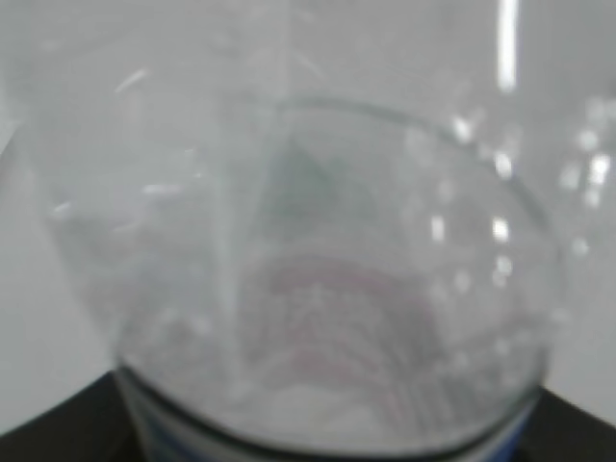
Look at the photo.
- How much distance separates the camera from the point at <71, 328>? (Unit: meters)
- 0.383 meters
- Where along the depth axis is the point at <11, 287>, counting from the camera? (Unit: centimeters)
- 40.4 centimeters
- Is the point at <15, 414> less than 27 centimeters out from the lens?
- no
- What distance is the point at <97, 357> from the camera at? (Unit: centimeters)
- 36.9 centimeters
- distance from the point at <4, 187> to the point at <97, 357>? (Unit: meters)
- 0.206 meters
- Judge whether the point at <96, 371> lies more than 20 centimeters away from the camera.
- yes
